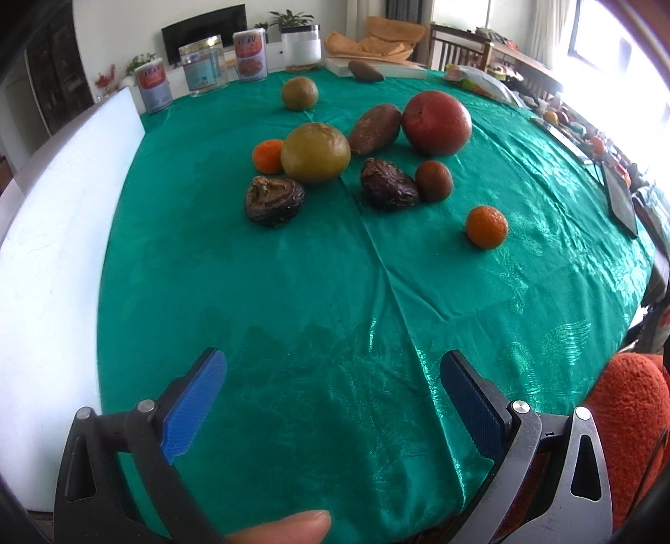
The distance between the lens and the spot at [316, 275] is fifteen centimetres.
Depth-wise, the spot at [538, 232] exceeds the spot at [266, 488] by eight centimetres.
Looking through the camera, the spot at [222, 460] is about nine centimetres away.
